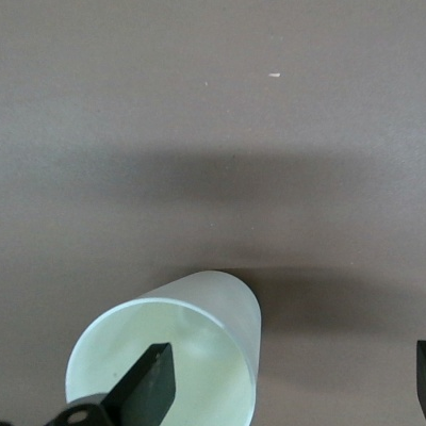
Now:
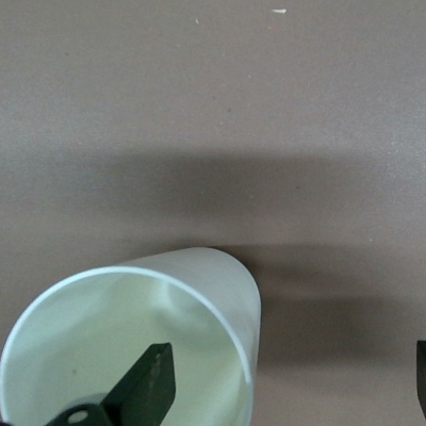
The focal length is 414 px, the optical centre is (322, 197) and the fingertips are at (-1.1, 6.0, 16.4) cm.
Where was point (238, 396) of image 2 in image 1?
[239, 397]
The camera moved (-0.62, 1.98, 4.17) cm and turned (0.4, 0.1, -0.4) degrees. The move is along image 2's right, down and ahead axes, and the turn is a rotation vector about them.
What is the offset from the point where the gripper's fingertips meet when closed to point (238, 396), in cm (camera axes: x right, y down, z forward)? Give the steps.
Same point in image 1: (239, 397)
Lens distortion: small
Without the rotation = (239, 397) rotated by (-0.4, -0.1, 0.4) degrees = (237, 400)
Parallax in y = 400 - 396 = 4 px, too small to triangulate
Depth by eye ~ 15.0 cm
Right of the camera = (x - centre x) * depth / focal length = (238 - 322) * 15.0 / 414 = -3.0 cm
Down from the camera = (y - centre y) * depth / focal length = (396 - 197) * 15.0 / 414 = 7.2 cm
Offset = (right, down, depth) - fingertips = (-3.0, 7.2, 15.0) - (-1.1, 6.0, 16.4) = (-1.9, 1.2, -1.4) cm
Between the fingers? maybe
